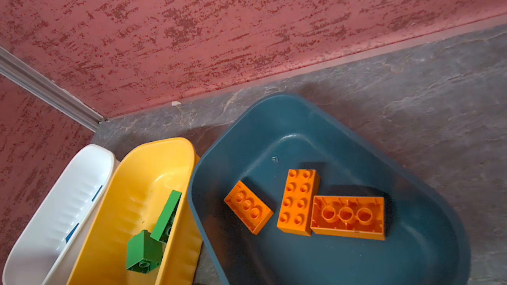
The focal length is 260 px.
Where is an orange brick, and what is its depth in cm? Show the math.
Location: (301, 182)
Opposite edges: (293, 233), (303, 169)
Apparent size = √((303 - 293)² + (233 - 169)²) = 65 px
Physical size ≈ 6.5 cm
Depth = focal length · physical size / apparent size = 260 · 6.5 / 65 = 26.0 cm
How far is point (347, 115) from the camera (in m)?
0.31
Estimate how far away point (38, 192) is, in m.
0.60
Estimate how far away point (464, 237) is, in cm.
15.5
